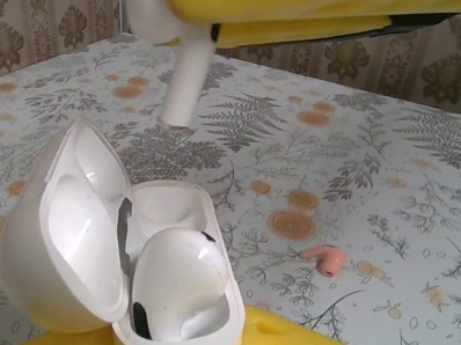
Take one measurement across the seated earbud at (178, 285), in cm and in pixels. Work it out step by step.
Physical size ≈ 1.4 cm
Edges: (133, 276), (223, 294)
Apparent size = √((223 - 133)² + (294 - 276)²) = 92 px
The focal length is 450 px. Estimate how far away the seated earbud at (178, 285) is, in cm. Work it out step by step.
Depth = focal length × physical size / apparent size = 450 × 1.4 / 92 = 6.8 cm
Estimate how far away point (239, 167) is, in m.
0.450
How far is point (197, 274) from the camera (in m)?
0.068
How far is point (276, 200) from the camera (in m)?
0.405
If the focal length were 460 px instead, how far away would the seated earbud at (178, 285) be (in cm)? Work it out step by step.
Depth = focal length × physical size / apparent size = 460 × 1.4 / 92 = 7.0 cm
